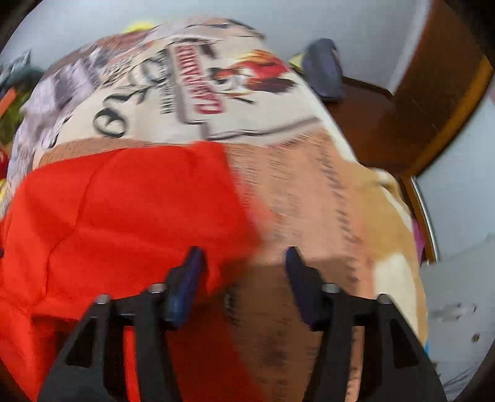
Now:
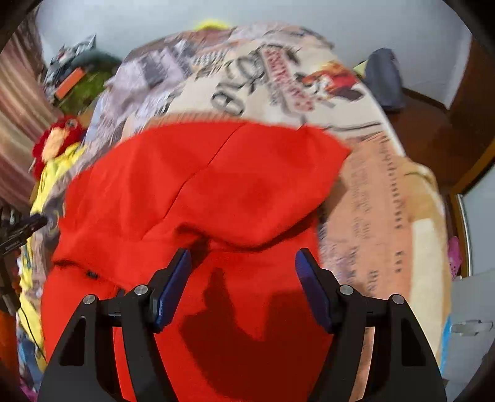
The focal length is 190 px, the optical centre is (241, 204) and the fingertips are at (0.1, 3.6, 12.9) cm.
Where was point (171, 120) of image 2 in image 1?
[56, 154]
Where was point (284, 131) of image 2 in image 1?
[167, 152]
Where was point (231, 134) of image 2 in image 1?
[99, 170]
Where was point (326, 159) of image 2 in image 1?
[226, 182]
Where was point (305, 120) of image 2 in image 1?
[209, 128]
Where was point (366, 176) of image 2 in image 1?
[301, 195]
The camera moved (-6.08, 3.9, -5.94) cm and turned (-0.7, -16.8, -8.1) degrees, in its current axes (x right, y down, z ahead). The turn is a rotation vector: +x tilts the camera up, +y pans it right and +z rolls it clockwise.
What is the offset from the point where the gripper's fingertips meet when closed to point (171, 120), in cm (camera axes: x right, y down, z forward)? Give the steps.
In image 1: (56, 154)
Lens distortion: too large to triangulate
Depth by eye ≈ 26.0 cm
Right of the camera ≈ -10.9 cm
Down from the camera ≈ -13.1 cm
From the fingertips = (right, down, depth) − fingertips = (-10.9, -13.1, 26.0) − (0.1, 3.6, 12.9) = (-11.0, -16.7, 13.1) cm
Would the fingertips close on that exact spot? no
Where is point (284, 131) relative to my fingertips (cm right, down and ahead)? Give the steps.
In image 1: (167, 152)
Lens distortion: too large to triangulate
Depth by eye ≈ 20.9 cm
Right of the camera ≈ 5.0 cm
Down from the camera ≈ -8.6 cm
From the fingertips = (right, down, depth) − fingertips = (5.0, -8.6, 20.9) − (0.1, 3.6, 12.9) = (4.9, -12.2, 8.0) cm
Would the fingertips close on that exact spot? no
